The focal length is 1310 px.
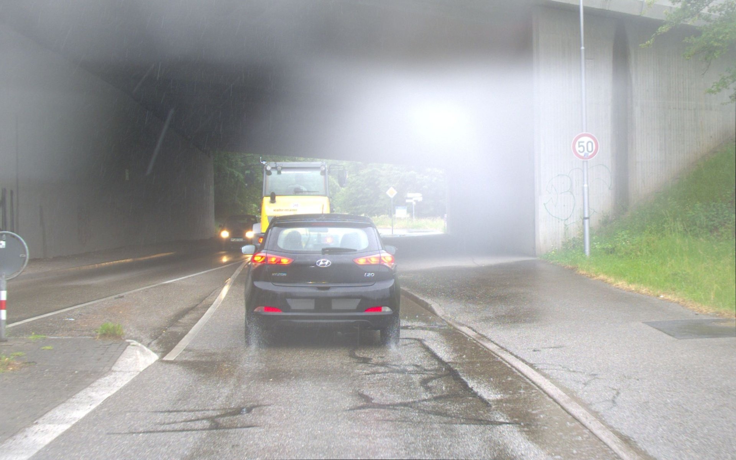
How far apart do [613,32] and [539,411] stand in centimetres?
2672

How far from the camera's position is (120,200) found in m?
47.9

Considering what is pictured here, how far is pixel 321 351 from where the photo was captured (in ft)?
45.4

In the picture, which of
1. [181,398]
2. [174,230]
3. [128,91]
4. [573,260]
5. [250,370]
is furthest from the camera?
[174,230]

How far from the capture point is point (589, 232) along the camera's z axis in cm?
3474

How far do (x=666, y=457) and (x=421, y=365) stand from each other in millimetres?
5118

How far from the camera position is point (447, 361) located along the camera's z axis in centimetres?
1322

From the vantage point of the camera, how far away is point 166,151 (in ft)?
189

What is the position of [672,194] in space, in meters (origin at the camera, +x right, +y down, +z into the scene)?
(8.08, -0.82, 34.61)

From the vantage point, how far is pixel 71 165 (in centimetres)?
4073

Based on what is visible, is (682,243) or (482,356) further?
(682,243)

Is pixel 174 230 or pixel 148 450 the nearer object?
pixel 148 450

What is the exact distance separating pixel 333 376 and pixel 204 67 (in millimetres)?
33880

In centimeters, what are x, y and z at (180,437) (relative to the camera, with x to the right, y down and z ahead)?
(-124, 142, 882)

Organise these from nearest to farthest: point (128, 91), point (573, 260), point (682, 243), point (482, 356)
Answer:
point (482, 356) < point (682, 243) < point (573, 260) < point (128, 91)

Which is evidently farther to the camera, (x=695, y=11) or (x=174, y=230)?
(x=174, y=230)

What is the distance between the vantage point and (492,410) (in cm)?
1010

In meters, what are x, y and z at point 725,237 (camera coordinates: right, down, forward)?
(8.56, 0.28, 31.19)

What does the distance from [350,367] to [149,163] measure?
41.0 metres

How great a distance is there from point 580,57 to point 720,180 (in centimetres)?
484

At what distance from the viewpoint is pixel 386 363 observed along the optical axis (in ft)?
44.8

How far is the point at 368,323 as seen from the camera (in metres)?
13.8

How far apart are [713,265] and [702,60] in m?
14.9
